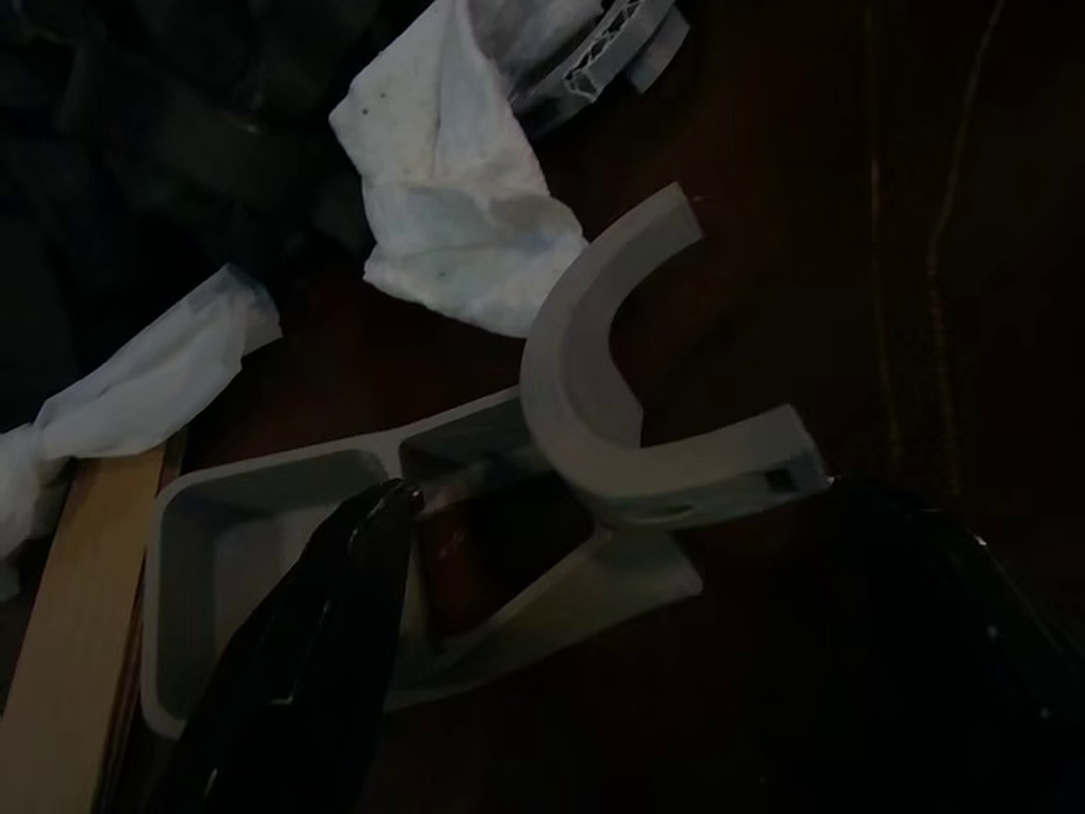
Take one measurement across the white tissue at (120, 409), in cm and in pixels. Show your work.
Real span ≈ 2.3 cm
Endpoints: (93, 374), (149, 446)
Span in the image = sqrt((149 - 93)^2 + (446 - 374)^2) = 91 px
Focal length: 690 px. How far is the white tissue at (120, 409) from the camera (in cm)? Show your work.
Depth = focal length * real span / span in the image = 690 * 2.3 / 91 = 17.4 cm
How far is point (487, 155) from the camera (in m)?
0.143
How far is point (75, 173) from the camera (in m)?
0.186
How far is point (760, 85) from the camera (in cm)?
15.5
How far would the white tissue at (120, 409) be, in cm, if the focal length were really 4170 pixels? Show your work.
Depth = focal length * real span / span in the image = 4170 * 2.3 / 91 = 105.4 cm
